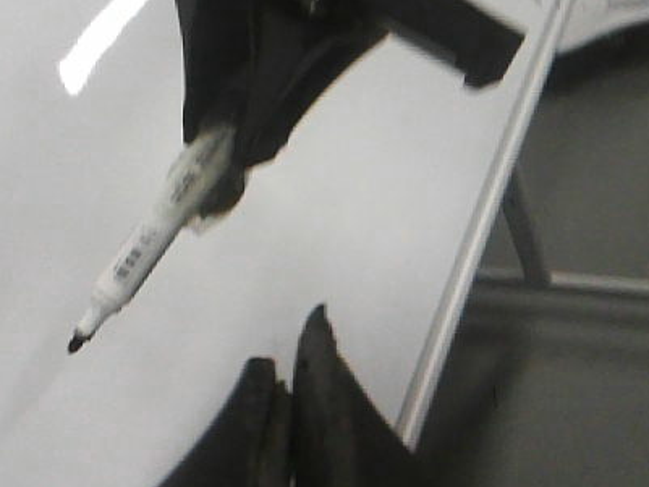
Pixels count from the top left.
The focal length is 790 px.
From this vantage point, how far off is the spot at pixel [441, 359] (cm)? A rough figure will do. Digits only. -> 50
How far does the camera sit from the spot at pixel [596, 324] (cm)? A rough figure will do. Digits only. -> 128
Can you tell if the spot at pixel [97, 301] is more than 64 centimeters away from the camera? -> no
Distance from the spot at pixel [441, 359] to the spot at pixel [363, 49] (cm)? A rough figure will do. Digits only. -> 27
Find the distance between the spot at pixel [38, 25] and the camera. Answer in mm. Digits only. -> 417
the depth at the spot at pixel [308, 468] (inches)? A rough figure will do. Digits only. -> 4
